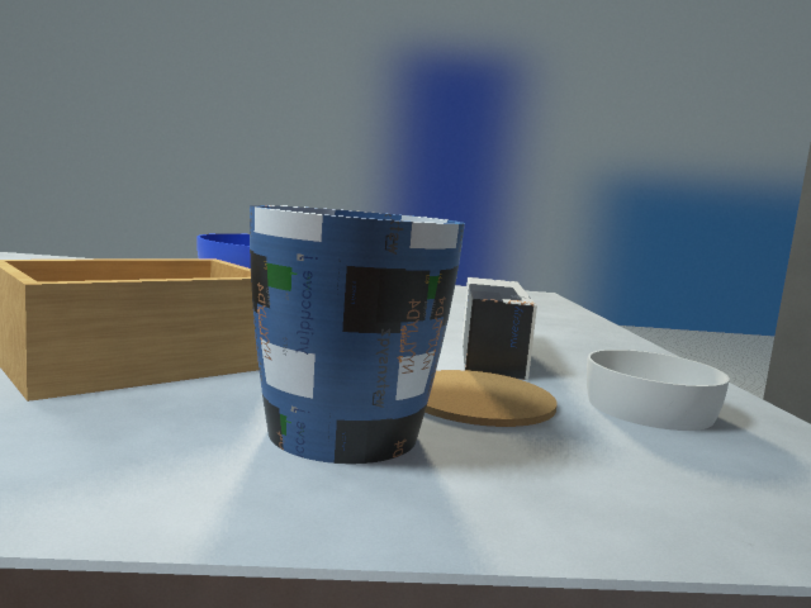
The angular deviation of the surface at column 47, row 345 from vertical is 0 deg.
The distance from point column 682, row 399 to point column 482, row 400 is 101 millimeters.
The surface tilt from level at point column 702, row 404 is 84 deg.
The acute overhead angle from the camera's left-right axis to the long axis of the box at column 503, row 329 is 86 deg.
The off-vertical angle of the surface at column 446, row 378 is 90 deg.
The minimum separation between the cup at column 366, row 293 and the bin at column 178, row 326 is 61 millimeters.
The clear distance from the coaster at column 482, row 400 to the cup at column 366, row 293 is 18 millimeters.
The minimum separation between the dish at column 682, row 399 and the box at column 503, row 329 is 36 millimeters.
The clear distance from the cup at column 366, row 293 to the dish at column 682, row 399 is 107 millimeters.
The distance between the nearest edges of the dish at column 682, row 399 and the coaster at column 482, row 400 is 21 millimeters.
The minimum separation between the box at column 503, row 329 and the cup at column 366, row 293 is 91 millimeters.
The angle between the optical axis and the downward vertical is 80 deg.
